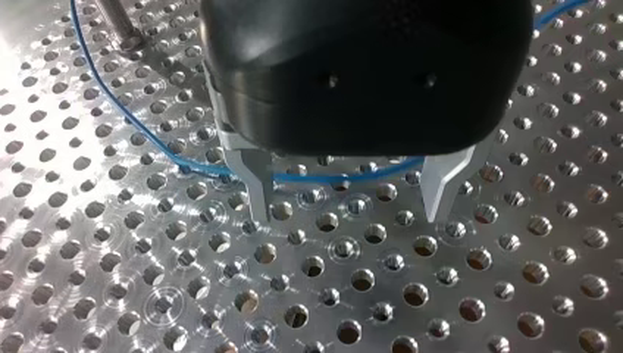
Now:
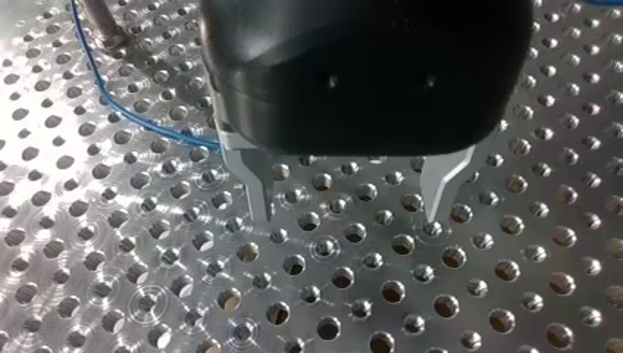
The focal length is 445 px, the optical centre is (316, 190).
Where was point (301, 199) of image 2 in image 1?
[319, 199]
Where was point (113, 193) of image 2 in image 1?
[130, 194]
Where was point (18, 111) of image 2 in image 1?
[36, 112]
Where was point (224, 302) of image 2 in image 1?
[241, 304]
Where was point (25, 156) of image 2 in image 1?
[42, 158]
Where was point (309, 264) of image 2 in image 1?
[328, 265]
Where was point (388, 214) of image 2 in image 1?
[409, 214]
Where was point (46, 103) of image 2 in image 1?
[63, 105]
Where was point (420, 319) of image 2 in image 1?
[445, 324]
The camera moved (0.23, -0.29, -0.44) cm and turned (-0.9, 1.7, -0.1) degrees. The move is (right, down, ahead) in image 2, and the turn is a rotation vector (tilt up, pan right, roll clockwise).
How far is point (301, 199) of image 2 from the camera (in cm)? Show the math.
Match in image 1: (319, 199)
Lens distortion: small
Without the rotation = (319, 199) rotated by (0.9, -1.7, 0.1) degrees = (306, 192)
Parallax in y = 192 - 199 = -7 px, too small to triangulate
Depth ~ 19.5 cm
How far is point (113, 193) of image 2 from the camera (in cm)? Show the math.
Match in image 1: (130, 194)
Lens distortion: small
Without the rotation = (130, 194) rotated by (0.9, -1.7, 0.1) degrees = (114, 187)
Parallax in y = 187 - 193 = -6 px, too small to triangulate
Depth ~ 20.3 cm
